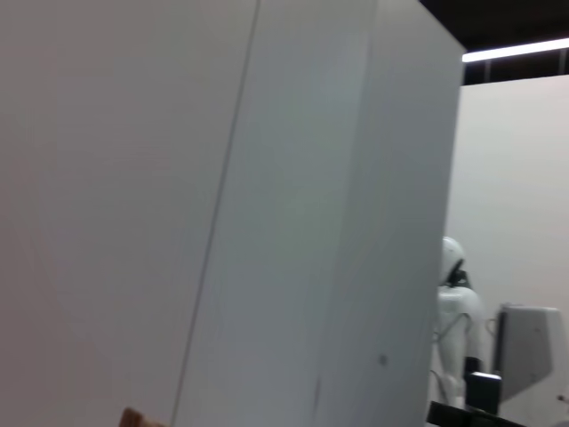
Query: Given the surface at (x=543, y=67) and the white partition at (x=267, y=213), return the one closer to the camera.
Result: white partition at (x=267, y=213)
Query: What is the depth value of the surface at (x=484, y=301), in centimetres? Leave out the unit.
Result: 308.6
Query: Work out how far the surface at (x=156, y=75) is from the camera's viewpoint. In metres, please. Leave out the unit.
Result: 0.684
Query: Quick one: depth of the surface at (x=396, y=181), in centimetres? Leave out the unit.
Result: 121.8
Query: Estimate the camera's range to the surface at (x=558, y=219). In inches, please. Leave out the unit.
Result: 118.4
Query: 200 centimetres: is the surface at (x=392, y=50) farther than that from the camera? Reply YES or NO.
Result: NO.
